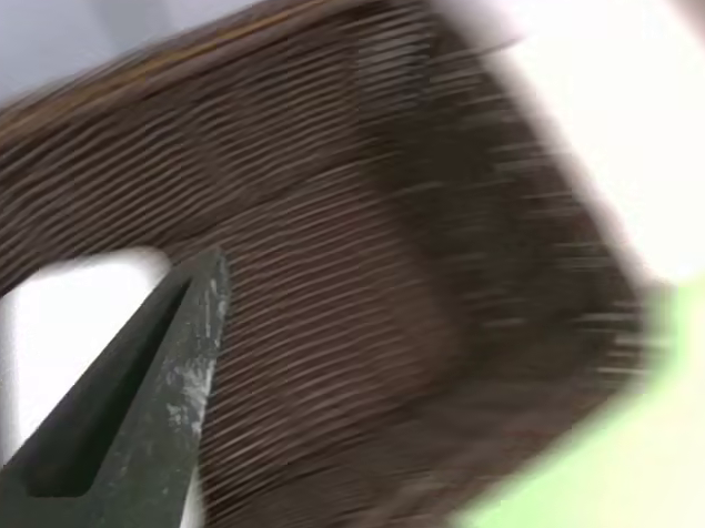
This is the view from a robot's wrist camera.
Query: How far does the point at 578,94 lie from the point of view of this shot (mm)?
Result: 404
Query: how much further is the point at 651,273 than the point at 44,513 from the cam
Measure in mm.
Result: 287
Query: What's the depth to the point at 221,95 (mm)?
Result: 299
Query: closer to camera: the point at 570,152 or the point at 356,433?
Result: point at 356,433
